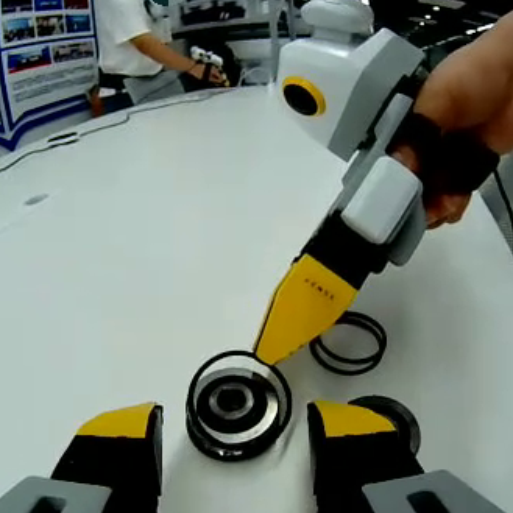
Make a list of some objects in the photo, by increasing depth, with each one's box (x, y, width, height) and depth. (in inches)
- black rubber ring: [349, 394, 72, 61]; 4.5 in
- black rubber ring: [186, 349, 107, 113]; 5.0 in
- black rubber ring: [309, 312, 79, 64]; 6.9 in

